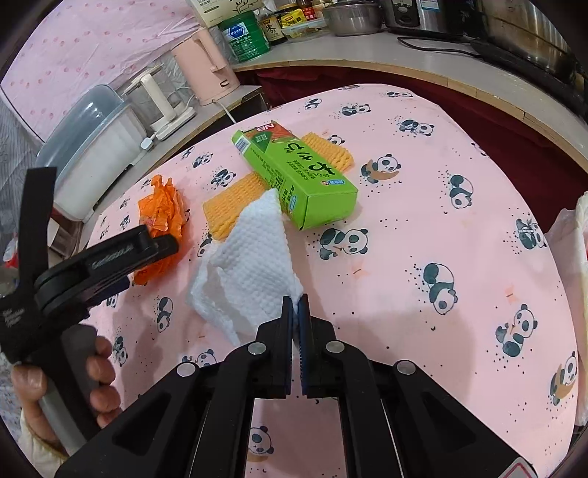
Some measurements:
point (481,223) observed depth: 0.121 meters
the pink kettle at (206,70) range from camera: 0.472 meters
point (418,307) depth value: 0.116 meters
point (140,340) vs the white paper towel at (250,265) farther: Point (140,340)
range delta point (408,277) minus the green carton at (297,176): -0.020 meters
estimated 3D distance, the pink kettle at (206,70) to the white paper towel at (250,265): 0.662 meters
